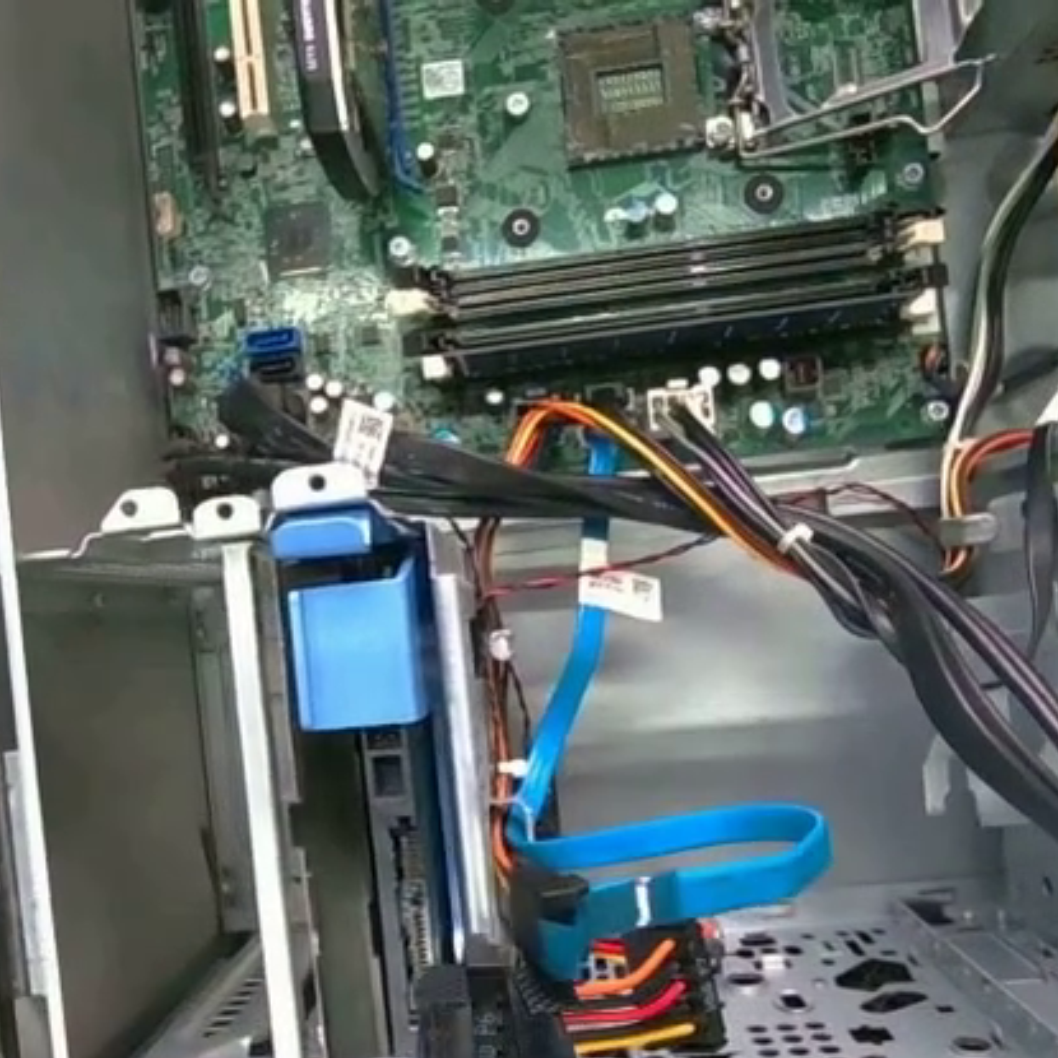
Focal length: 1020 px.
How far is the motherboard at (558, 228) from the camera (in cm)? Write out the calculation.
Real size ≈ 23.9 cm
Edges: (156, 228), (939, 228)
Apparent size = 939 - 156 = 783 px
Depth = focal length · real size / apparent size = 1020 · 23.9 / 783 = 31.1 cm
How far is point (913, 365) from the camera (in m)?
0.306
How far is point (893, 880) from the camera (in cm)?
32.6
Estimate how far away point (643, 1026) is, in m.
0.175
